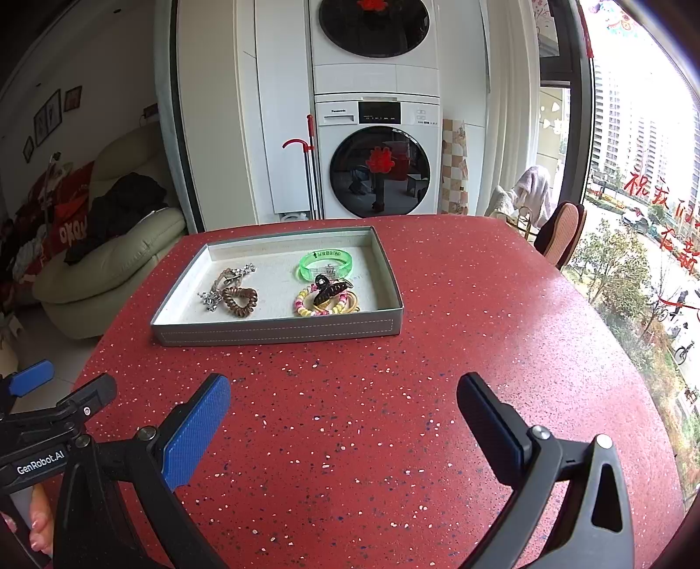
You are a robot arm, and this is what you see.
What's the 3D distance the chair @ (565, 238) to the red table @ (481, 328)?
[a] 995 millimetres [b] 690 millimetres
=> b
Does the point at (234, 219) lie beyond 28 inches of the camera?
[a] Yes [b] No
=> a
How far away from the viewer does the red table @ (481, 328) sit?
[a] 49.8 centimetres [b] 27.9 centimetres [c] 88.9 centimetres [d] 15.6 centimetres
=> b
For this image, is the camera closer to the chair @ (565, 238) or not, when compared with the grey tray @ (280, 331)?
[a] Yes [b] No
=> b
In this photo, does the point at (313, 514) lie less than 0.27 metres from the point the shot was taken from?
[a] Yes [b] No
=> a
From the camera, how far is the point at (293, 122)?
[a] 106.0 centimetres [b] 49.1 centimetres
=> a
